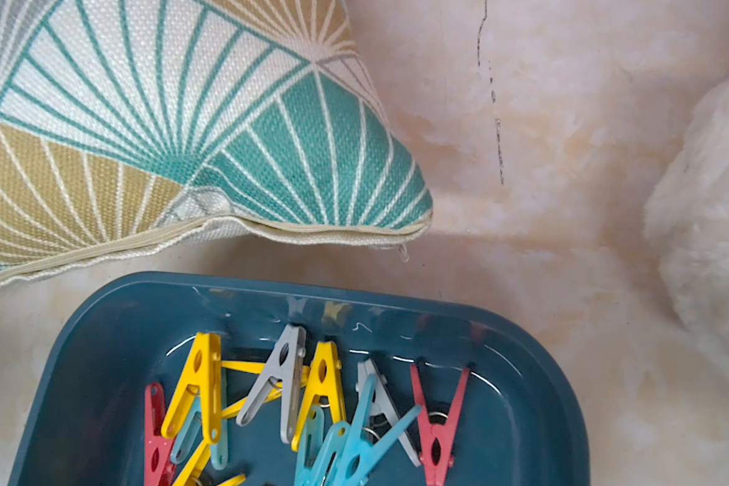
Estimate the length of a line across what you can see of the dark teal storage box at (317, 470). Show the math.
Physical size: about 24.9 cm
Opposite edges: (13, 470), (588, 470)
Apparent size = 588 - 13 = 575 px
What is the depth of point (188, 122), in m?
0.153
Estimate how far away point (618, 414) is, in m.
0.209
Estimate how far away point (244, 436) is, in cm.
24.1
